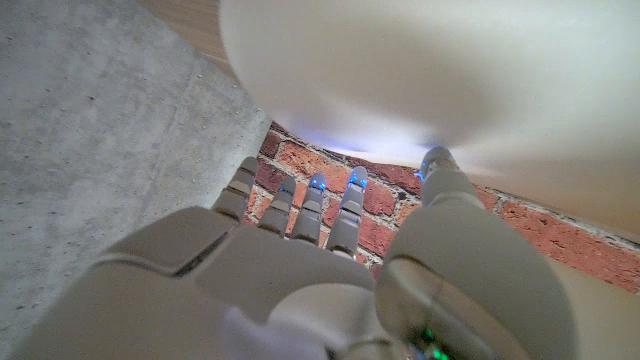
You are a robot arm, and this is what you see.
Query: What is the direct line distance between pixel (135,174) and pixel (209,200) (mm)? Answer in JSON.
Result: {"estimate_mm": 192}
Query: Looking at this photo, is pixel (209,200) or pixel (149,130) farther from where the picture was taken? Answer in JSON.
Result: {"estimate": "pixel (209,200)"}
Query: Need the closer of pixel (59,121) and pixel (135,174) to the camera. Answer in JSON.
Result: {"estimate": "pixel (59,121)"}
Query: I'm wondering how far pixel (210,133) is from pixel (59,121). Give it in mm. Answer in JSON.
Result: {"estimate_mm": 239}
